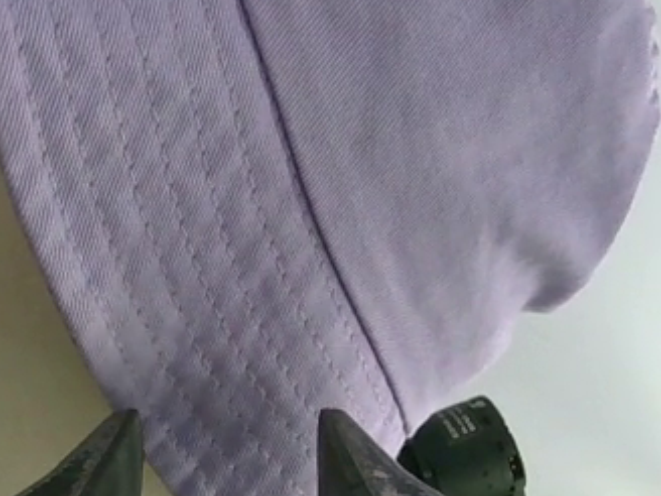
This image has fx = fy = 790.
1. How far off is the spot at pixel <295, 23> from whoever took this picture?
13.9 centimetres, roughly.
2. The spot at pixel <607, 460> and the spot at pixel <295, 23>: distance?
Straight line: 78.0 centimetres.
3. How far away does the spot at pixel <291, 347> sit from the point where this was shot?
Somewhere near 14.9 centimetres.
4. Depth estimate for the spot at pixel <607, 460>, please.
About 81.8 centimetres from the camera.
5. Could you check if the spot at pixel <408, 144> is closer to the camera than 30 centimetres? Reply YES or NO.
YES
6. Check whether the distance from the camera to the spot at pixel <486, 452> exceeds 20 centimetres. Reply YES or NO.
YES
